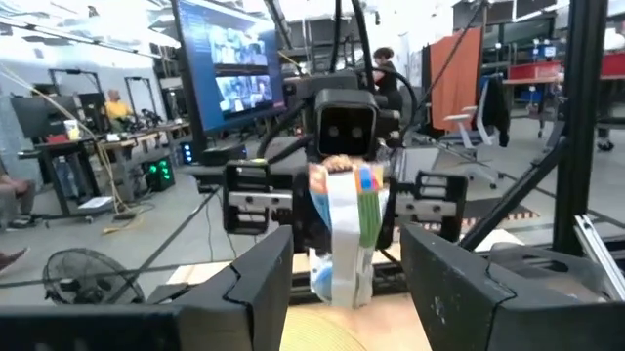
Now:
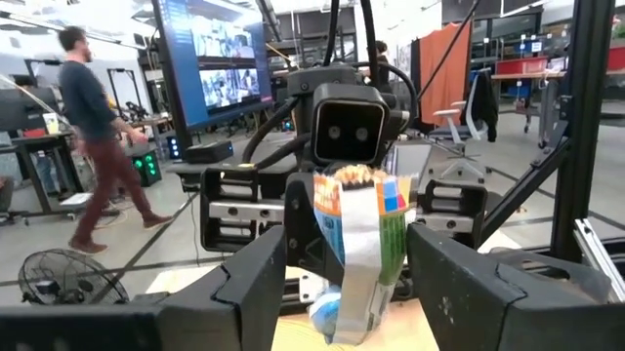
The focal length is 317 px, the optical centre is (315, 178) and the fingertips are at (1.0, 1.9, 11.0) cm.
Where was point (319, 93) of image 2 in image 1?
[321, 97]
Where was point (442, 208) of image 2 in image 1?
[430, 195]
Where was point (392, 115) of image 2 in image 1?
[382, 115]
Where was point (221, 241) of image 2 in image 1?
[239, 226]
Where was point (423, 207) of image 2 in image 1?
[413, 194]
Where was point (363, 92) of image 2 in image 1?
[358, 95]
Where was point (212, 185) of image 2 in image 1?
[231, 178]
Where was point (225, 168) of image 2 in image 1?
[241, 163]
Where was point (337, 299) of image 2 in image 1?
[331, 266]
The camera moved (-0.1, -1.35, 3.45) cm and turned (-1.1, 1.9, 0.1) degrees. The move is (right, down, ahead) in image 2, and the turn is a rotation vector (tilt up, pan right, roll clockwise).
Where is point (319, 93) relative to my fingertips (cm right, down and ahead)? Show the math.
Same point in image 1: (321, 97)
Lens distortion: small
With the camera's turn undone = (321, 97) rotated by (1.1, -1.9, -0.1) degrees = (310, 90)
Shift in x = 310 - 319 = -9 px, too small to triangulate
Depth by eye: about 21.1 cm
Right of the camera = (x - centre x) * depth / focal length = (319 - 315) * 21.1 / 317 = 0.3 cm
Down from the camera = (y - centre y) * depth / focal length = (93 - 178) * 21.1 / 317 = -5.7 cm
From the fingertips = (right, down, depth) - fingertips = (0.3, -5.7, 21.1) - (1.0, 1.9, 11.0) = (-0.7, -7.6, 10.1) cm
Is that point where the fingertips would close? no
